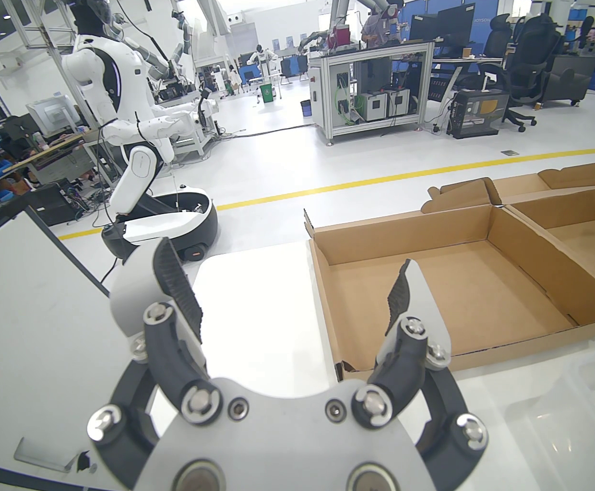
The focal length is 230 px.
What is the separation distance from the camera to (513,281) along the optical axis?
0.34 metres

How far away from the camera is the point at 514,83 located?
264.3cm

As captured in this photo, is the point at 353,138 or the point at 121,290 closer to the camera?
the point at 121,290

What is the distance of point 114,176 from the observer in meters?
2.98

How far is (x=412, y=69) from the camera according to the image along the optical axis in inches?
112.48

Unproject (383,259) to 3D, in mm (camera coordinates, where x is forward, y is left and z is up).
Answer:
(413, -153, -25)

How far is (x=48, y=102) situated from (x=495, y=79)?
6309 millimetres

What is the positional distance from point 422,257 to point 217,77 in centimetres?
723.0

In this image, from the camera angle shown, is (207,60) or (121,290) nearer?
(121,290)

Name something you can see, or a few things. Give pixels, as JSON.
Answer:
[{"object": "tray", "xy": [542, 402]}]

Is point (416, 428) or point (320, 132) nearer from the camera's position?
point (416, 428)

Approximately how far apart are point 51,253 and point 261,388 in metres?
0.49

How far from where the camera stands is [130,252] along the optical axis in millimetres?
1369

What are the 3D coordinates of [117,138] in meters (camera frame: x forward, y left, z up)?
(1.029, 0.867, 0.519)

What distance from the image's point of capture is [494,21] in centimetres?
324.5

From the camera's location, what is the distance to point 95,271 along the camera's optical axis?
1.69 metres

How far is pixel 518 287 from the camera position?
1.071 ft

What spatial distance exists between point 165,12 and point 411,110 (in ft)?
13.60
